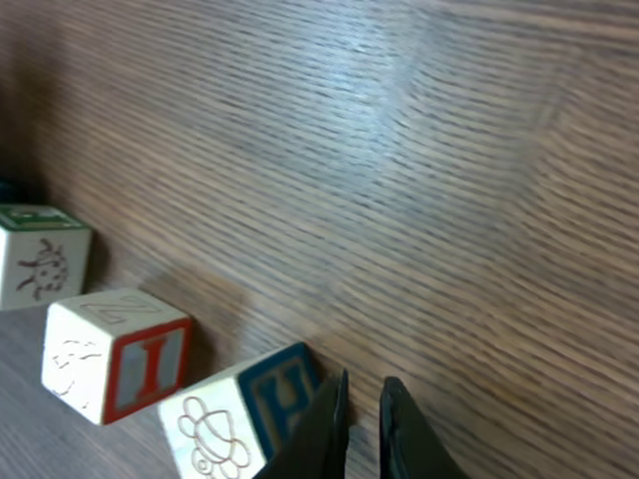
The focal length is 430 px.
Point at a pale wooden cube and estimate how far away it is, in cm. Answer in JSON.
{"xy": [117, 333], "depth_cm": 12.3}
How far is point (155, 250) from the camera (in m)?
0.15
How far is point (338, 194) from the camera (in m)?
0.12
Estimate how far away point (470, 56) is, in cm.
10.2
